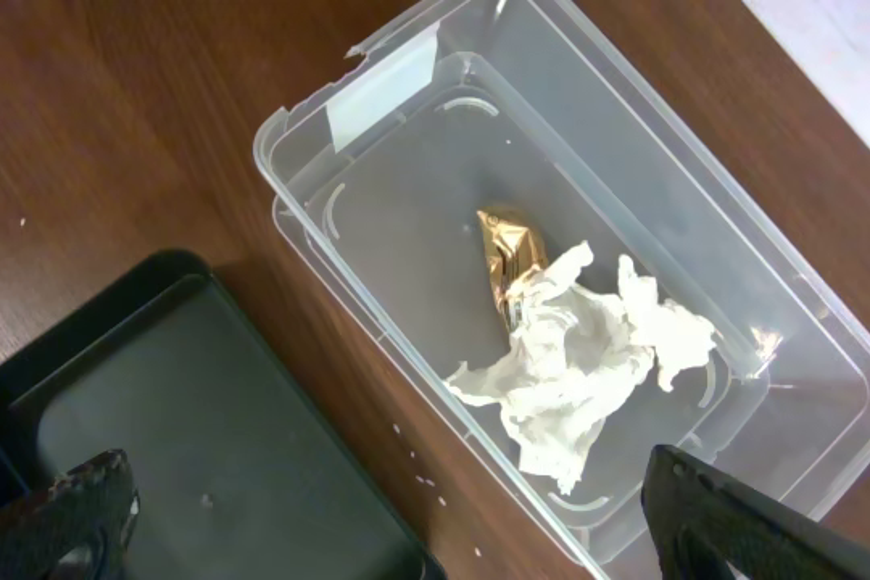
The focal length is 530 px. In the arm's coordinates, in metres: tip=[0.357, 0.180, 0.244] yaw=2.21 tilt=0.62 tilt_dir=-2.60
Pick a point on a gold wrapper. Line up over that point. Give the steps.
Gold wrapper: pixel (513, 242)
Where the gripper would land: (366, 402)
Gap right in the image ≈ 0.091 m
Gap up in the image ≈ 0.102 m
Image right, in the arm's axes = (cos(yaw), sin(yaw)) = (cos(2.21), sin(2.21)) = (-0.597, 0.803)
Image up, in the arm's axes = (-sin(yaw), cos(yaw)) = (-0.803, -0.597)
Move = gap right × image right + gap up × image up = 0.091 × (-0.597, 0.803) + 0.102 × (-0.803, -0.597) = (-0.136, 0.012) m
New position = tip + move = (0.357, 0.180) + (-0.136, 0.012) = (0.221, 0.192) m
Distance to move = √((-0.136)² + 0.012²) = 0.137 m
Already lined up (within 0.02 m)? 0.137 ≥ 0.02, so no
